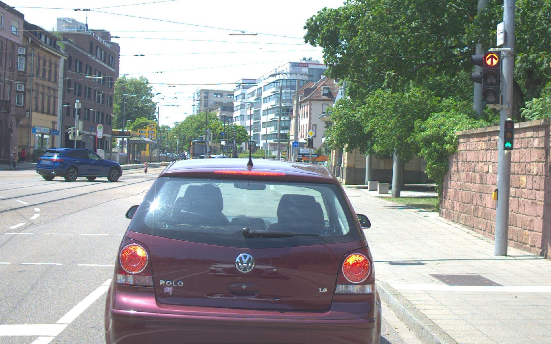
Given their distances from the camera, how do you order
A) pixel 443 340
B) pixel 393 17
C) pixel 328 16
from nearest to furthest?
pixel 443 340 → pixel 393 17 → pixel 328 16

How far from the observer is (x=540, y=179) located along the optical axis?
15.9 meters

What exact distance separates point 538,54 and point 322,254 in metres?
18.2

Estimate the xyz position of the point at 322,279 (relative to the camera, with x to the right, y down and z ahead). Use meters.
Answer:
(0.27, 0.61, 5.40)

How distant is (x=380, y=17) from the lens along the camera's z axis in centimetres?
2591

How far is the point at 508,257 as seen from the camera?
15045mm

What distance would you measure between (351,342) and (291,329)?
1.24 feet

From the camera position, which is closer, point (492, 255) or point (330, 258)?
point (330, 258)

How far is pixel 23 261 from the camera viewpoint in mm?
12938

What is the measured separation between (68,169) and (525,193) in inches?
1359

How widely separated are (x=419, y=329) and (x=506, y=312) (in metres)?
1.06

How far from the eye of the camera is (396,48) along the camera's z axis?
86.2 feet

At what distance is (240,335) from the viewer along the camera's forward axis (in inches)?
211

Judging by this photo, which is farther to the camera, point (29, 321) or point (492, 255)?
point (492, 255)

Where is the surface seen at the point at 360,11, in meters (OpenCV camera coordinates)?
(2.34, -4.21, 26.57)

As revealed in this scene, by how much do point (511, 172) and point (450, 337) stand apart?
7531mm

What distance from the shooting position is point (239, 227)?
576 cm

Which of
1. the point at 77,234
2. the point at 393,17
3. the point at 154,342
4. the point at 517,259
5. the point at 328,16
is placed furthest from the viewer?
the point at 328,16

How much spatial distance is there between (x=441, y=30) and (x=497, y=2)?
11.5 ft

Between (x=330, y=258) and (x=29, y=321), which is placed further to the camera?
(x=29, y=321)

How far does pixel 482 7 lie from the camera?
27.4m

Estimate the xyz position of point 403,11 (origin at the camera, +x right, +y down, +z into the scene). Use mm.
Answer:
(3494, -4225, 26560)

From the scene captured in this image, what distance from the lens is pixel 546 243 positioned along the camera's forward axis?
50.4ft
